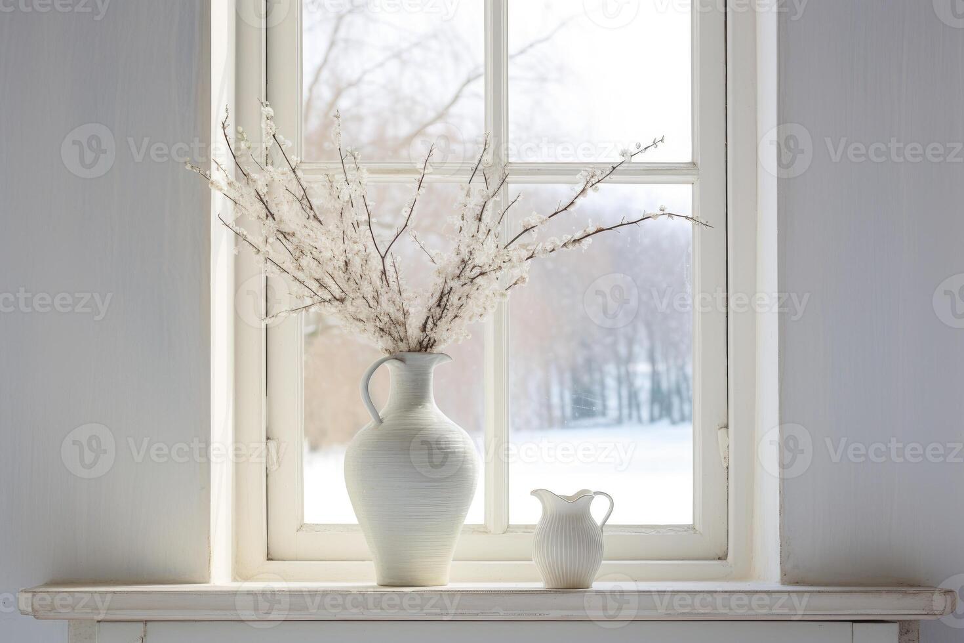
More than 23 centimetres wide: is that true of the small white pitcher seen at (568, 539)? No
How broad is the large white ceramic vase seen at (410, 476)? No need to be exact. Write numbers in words. Nineteen centimetres
Tell me the actual length of the white wooden sill seen at (490, 603). No need to be exact. Write numbers in words. One hundred thirty-two centimetres
What is the maximum extent of the large white ceramic vase seen at (410, 476)? No need to be exact. Write numbers in words. Thirty-four centimetres
How long is the small white pitcher seen at (568, 539)? No need to be exact. Write numbers in words. Fourteen centimetres
